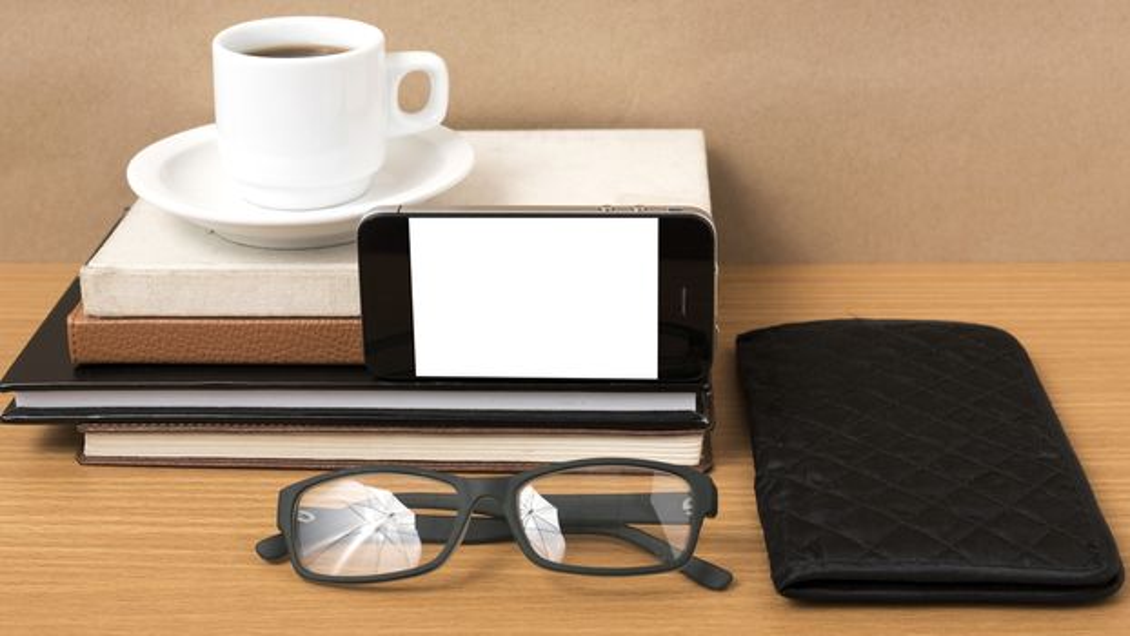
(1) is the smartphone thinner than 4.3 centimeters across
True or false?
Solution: false
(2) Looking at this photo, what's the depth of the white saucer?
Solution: 77.8 centimeters
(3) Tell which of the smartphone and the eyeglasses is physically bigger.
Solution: the eyeglasses
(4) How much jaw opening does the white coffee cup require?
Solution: 7.8 centimeters
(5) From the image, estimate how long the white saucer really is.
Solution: 11.4 centimeters
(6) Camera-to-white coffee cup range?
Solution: 77.4 centimeters
